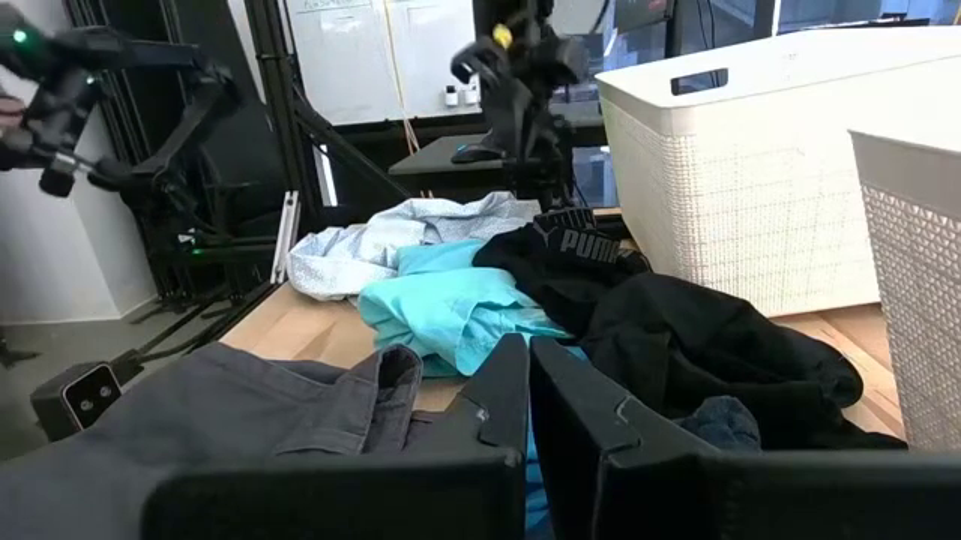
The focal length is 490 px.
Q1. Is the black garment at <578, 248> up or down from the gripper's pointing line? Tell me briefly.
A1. Move down.

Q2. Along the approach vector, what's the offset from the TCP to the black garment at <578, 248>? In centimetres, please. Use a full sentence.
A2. The along-axis distance from the fingertips to the black garment at <578, 248> works out to 39.4 cm.

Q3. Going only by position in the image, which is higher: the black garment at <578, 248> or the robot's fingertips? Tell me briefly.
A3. The black garment at <578, 248> is higher in the image.

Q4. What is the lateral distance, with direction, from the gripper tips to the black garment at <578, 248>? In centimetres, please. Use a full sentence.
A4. Seen from the wrist camera, the black garment at <578, 248> is offset from the fingertips by 8.7 cm right.

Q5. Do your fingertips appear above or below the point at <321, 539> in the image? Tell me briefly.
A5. The fingertips appear above the point at <321, 539> in the image.

